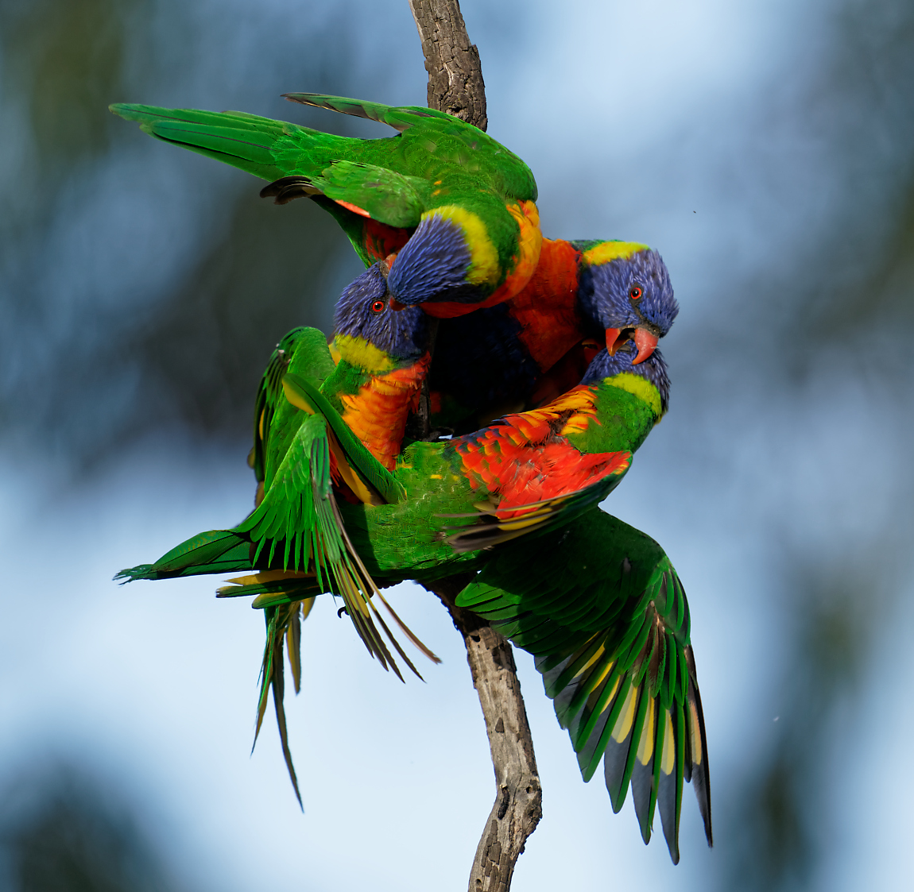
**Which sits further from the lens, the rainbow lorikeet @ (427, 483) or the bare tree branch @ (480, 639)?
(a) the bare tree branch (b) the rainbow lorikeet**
(a) the bare tree branch

